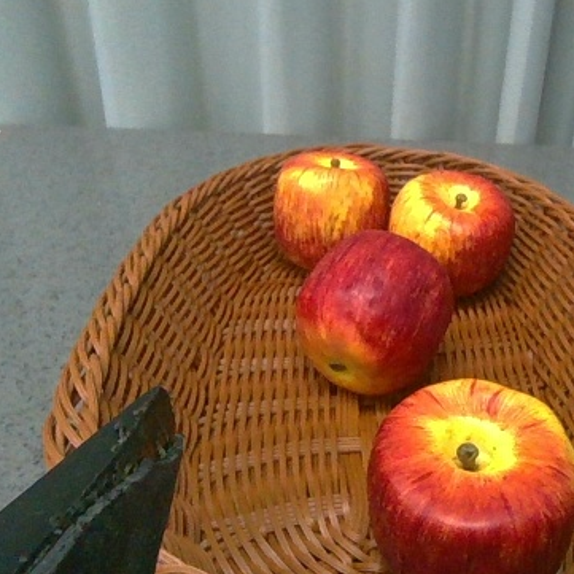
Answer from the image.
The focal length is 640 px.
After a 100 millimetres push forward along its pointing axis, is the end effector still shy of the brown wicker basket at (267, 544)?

No

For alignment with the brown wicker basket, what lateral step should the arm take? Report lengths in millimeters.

Left: 46 millimetres

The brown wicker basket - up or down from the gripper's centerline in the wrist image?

Down

